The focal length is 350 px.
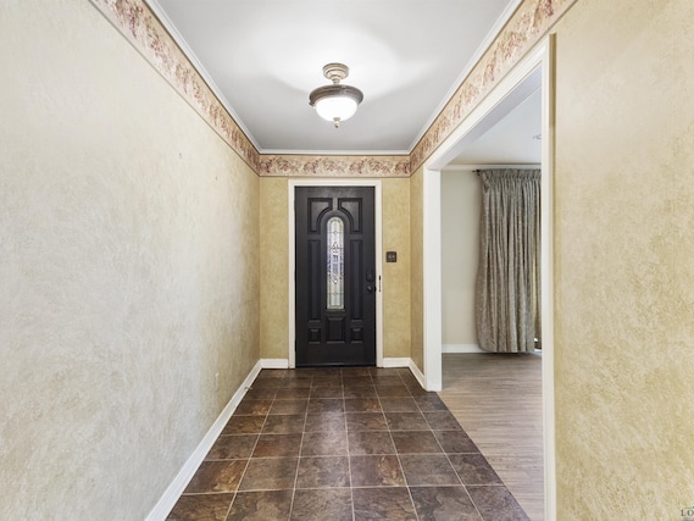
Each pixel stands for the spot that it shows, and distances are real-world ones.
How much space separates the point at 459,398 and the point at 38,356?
121 inches

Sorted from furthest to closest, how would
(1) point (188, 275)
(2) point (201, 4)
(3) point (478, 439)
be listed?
(3) point (478, 439) > (1) point (188, 275) > (2) point (201, 4)

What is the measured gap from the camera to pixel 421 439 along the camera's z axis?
2.48m

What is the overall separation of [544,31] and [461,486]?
2.28 metres

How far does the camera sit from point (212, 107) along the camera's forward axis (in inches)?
96.4

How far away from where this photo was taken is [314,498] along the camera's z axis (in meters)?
1.90

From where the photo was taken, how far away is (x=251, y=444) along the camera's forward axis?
2.43 meters

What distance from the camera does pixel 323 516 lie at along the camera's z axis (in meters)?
1.77

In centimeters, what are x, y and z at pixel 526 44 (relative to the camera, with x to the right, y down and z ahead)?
(79, -95, 155)

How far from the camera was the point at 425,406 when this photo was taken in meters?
3.02

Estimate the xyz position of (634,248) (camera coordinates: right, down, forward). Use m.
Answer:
(0.82, -0.03, 1.00)

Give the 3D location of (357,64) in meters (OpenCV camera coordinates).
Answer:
(0.07, -1.19, 2.13)

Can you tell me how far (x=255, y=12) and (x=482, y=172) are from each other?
3695 millimetres

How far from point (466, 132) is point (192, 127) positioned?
173cm

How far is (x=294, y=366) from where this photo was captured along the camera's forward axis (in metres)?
4.08

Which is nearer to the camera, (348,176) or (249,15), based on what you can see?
(249,15)

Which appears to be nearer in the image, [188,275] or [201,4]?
[201,4]

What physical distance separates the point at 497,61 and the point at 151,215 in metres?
1.90

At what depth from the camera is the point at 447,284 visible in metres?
4.78

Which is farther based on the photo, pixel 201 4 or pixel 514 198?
pixel 514 198

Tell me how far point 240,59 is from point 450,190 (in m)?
3.39

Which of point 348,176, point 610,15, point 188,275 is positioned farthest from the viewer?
point 348,176

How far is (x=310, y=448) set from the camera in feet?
7.80
